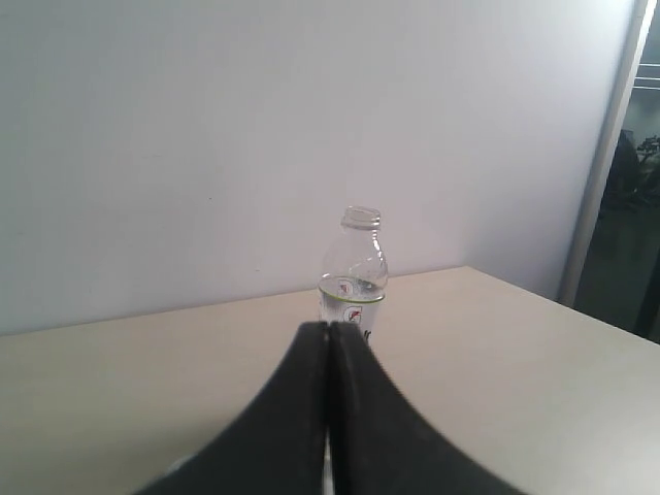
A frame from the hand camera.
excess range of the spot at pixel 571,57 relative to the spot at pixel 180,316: 36cm.
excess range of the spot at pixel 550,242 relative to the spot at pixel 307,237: 49cm.
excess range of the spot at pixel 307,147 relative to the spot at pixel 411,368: 15cm.
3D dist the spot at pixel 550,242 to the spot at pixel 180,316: 99cm.
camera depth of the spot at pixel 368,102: 80cm.
